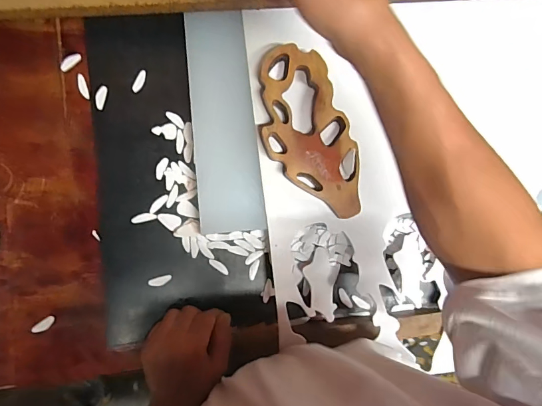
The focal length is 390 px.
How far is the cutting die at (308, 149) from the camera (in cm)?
50.2
